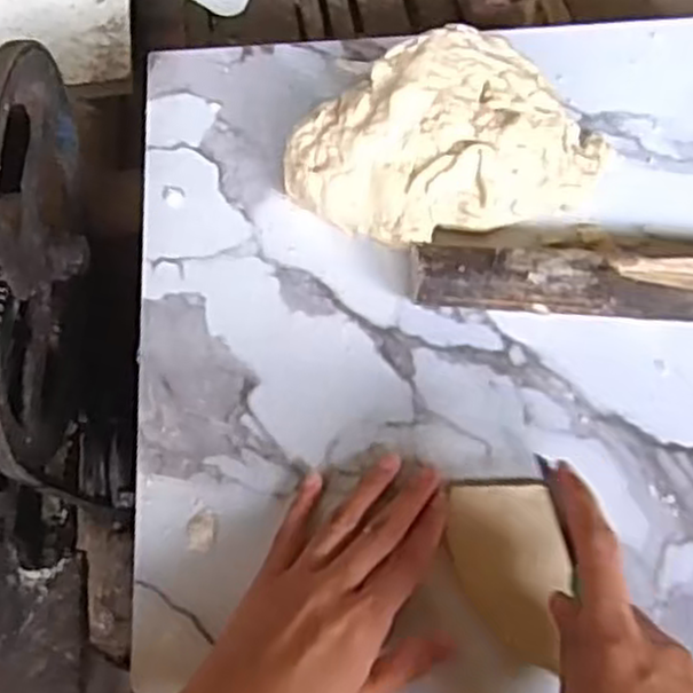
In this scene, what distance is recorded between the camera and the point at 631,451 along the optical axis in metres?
0.491

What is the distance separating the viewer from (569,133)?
0.532 meters

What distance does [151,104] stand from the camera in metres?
0.563

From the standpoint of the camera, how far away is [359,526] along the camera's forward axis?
0.440 metres

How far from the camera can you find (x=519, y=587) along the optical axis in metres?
0.451

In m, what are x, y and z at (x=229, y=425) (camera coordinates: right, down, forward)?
(-0.065, 0.042, 0.479)

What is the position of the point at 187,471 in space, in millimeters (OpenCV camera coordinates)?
(-86, 65, 466)

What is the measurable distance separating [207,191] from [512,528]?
26.0 centimetres

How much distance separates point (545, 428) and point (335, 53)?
0.290 meters

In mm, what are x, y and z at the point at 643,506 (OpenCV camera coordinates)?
(144, 76, 477)

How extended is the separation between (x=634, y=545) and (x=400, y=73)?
0.895ft

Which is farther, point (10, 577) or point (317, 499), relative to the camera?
point (10, 577)

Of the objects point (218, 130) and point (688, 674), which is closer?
point (688, 674)

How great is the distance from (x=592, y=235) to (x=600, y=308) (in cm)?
6.1

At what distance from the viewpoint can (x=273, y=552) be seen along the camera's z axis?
442 mm

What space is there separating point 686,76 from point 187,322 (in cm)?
37.5

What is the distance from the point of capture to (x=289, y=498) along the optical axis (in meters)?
0.462

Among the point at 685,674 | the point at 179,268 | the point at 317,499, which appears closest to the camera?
the point at 685,674

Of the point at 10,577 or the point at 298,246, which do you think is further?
the point at 10,577

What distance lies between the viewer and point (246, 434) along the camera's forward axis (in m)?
0.478

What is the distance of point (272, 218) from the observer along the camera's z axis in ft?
1.749

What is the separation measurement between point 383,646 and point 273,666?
5.3 cm

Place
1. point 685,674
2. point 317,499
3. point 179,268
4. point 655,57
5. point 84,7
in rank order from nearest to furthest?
point 685,674 < point 317,499 < point 179,268 < point 655,57 < point 84,7
